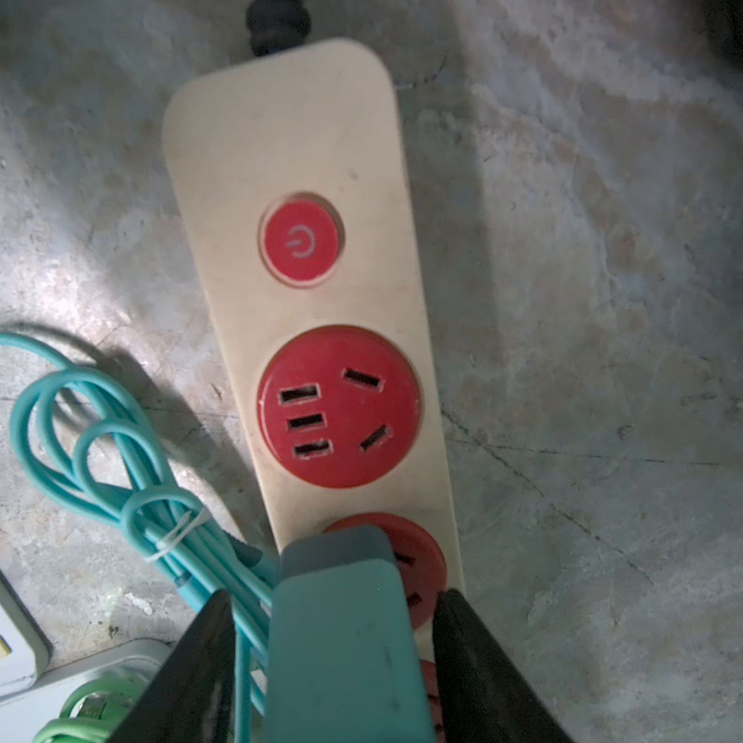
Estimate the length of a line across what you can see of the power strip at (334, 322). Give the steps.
True size ≈ 4.5 cm
Opposite edges: (219, 339), (425, 310)
Size in the image = √((425 − 219)² + (339 − 310)²) = 208 px
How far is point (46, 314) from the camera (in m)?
0.124
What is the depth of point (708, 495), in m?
0.137
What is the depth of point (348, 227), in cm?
8.7
